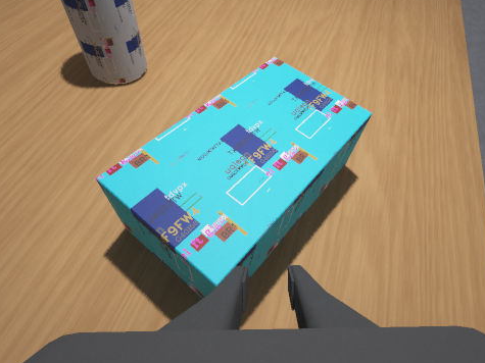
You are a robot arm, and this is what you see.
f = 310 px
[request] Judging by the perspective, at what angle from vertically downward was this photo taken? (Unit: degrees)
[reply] approx. 34°
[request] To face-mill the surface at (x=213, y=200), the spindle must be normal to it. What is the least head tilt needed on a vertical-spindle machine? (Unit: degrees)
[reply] approx. 0°
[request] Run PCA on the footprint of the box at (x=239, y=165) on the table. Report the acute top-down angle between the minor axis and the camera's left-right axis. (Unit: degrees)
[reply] approx. 37°
